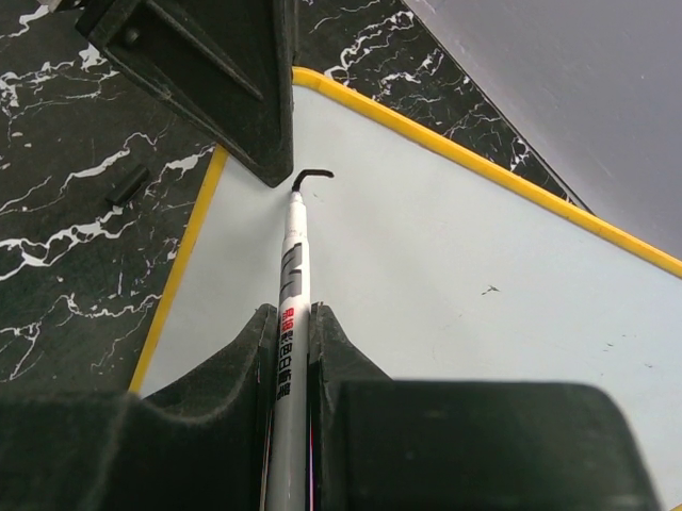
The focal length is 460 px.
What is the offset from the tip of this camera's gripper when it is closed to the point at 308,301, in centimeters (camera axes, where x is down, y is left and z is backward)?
(-0.5, -0.5, 0.5)

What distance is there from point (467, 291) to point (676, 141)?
0.436 meters

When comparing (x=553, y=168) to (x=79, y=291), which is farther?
(x=553, y=168)

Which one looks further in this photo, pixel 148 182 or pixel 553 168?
pixel 553 168

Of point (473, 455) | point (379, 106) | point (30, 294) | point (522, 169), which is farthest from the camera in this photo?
point (522, 169)

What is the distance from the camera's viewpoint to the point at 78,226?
0.344 meters

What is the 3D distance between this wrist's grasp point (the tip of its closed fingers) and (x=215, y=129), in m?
0.074

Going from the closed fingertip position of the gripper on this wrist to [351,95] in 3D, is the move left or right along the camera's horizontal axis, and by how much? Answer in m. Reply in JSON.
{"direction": "right", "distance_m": 0.019}

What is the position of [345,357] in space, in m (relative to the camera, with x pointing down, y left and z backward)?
(0.021, -0.001, -0.097)

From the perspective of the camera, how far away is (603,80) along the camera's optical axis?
51.2cm

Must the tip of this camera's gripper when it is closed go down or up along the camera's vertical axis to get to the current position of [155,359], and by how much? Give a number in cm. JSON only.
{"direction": "down", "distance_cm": 3.5}

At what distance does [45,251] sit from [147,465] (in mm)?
352

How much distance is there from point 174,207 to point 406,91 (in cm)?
29.8

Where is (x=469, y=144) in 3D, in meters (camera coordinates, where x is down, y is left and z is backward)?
(-0.128, -0.147, -0.541)

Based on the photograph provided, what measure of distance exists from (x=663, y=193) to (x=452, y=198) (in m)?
0.482

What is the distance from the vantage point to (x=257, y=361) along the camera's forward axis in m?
0.097

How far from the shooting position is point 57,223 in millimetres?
339

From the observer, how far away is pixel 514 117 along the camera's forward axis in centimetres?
58.3

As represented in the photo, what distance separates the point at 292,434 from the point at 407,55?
1.729 feet

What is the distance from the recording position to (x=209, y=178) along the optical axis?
0.189m

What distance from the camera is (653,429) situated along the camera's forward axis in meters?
0.259

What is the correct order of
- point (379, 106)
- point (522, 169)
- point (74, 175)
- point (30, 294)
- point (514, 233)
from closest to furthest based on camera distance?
1. point (379, 106)
2. point (514, 233)
3. point (30, 294)
4. point (74, 175)
5. point (522, 169)

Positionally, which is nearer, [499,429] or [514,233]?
[499,429]

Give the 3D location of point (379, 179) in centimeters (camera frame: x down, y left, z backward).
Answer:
(-3.1, -1.6, -18.9)

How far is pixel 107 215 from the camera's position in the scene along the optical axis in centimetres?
35.5

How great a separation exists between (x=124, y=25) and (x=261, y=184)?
75 millimetres

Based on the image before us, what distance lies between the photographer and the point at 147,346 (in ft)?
0.780
